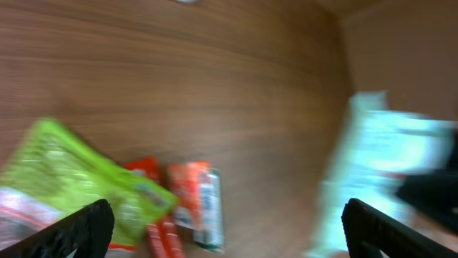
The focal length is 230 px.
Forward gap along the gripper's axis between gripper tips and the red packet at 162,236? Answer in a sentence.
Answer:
The axial distance from the jaws to the red packet at 162,236 is 11.9 cm.
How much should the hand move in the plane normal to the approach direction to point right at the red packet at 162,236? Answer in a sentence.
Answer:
The alignment correction needed for the red packet at 162,236 in the gripper frame is 7.8 cm left and 16.0 cm down.
